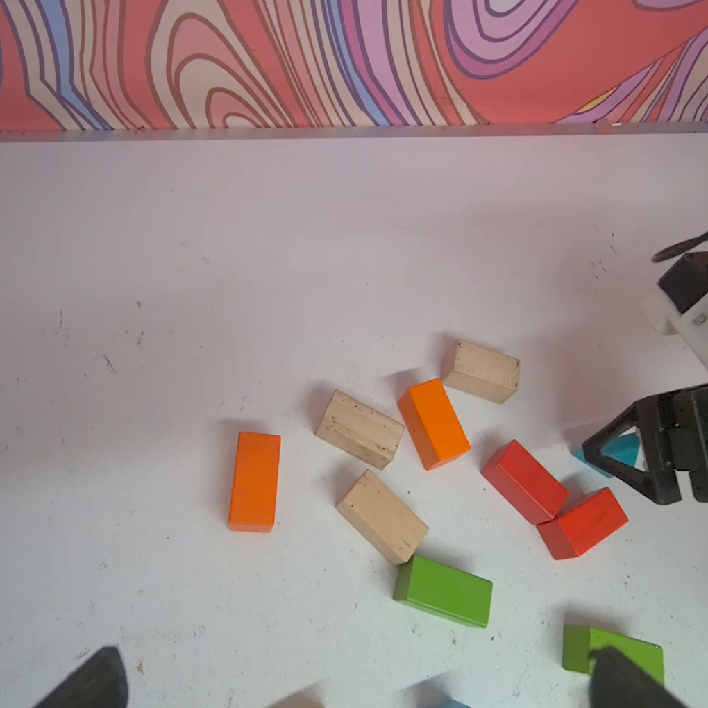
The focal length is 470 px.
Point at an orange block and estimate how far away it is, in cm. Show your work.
Pixel: (425, 406)
Endpoints: (415, 385), (449, 461)
Span in pixels = √((449 − 415)² + (461 − 385)²) = 83 px
Real span ≈ 6.2 cm
Distance from the camera = focal length × real span / span in pixels = 470 × 6.2 / 83 = 35.1 cm
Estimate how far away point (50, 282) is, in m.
0.360
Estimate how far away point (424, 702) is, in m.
0.315
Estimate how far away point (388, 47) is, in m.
0.461
